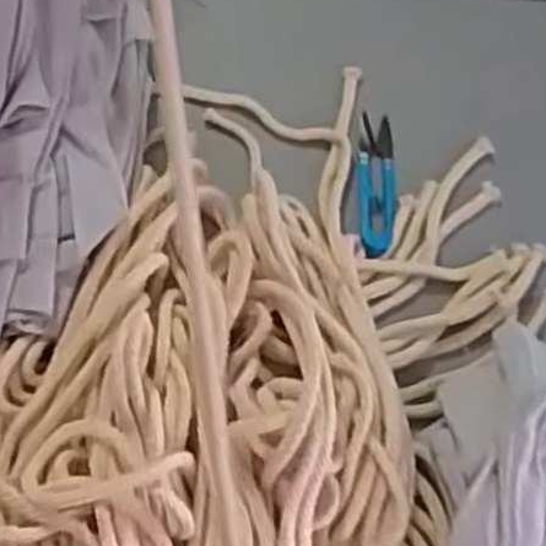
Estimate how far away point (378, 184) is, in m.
0.586
